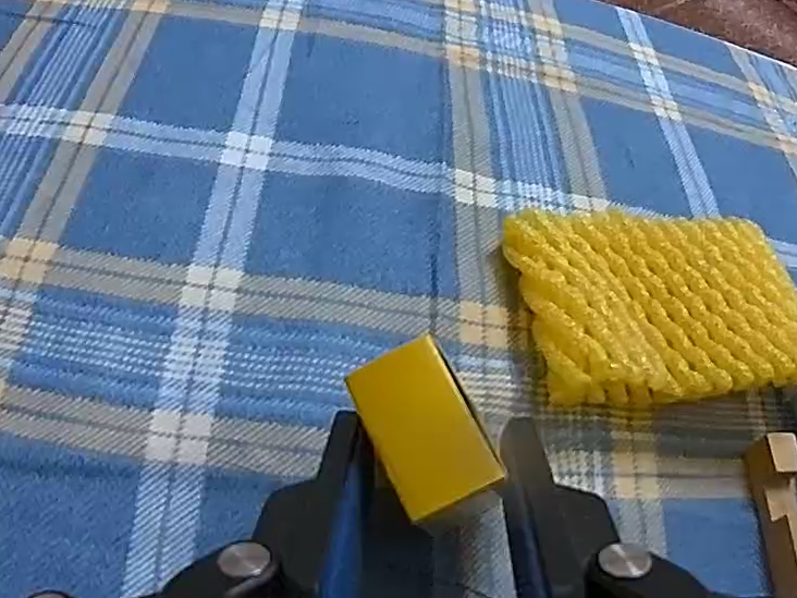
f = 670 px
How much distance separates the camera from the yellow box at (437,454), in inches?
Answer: 4.0 in
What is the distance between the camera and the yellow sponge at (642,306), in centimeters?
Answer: 16.1 cm
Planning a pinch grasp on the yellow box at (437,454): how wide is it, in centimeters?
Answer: 1.7 cm
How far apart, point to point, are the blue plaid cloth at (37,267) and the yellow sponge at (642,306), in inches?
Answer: 5.8 in
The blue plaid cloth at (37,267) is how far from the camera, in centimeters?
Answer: 13.8 cm
